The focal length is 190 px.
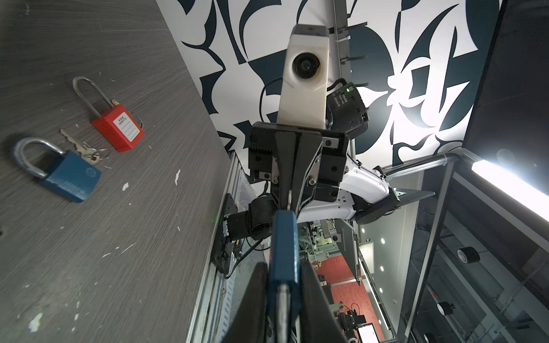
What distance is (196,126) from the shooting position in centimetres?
49.0

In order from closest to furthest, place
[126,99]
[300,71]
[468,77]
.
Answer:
[300,71]
[126,99]
[468,77]

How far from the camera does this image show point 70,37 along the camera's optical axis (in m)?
0.229

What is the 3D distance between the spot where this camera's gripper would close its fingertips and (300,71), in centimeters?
13.2

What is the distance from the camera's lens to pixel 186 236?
348mm

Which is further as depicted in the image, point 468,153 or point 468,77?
point 468,153

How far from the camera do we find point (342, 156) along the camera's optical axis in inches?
7.66

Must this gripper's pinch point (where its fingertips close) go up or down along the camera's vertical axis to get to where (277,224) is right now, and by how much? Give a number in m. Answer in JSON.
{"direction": "up", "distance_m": 0.024}

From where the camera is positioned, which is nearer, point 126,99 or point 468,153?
point 126,99

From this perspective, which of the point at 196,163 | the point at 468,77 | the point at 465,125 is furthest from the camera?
the point at 465,125

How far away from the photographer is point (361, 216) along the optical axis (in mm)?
464

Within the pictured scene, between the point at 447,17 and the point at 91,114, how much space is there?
869 mm

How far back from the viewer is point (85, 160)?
0.200 metres

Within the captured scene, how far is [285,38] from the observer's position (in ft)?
1.852

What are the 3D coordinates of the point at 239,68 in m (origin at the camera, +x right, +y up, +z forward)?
(-0.131, 0.277, 0.595)

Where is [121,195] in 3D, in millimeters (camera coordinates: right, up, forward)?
(-204, -38, 244)

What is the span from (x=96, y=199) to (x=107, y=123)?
0.084 m

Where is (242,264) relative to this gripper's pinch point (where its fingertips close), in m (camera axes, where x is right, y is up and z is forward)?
(-0.108, -0.217, 0.451)

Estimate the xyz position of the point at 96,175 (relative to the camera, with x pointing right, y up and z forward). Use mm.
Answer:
(-200, -11, 207)

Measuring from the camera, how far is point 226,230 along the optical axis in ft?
1.547

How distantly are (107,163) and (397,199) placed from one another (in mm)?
514

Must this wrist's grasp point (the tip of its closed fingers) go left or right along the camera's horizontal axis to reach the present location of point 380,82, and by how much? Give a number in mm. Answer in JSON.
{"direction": "right", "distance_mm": 335}

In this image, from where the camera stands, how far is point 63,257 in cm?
17.5

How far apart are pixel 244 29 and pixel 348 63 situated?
1.048 feet

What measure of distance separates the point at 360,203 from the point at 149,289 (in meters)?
0.425

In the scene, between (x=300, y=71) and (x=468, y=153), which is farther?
(x=468, y=153)

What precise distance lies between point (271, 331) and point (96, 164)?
27.3 cm
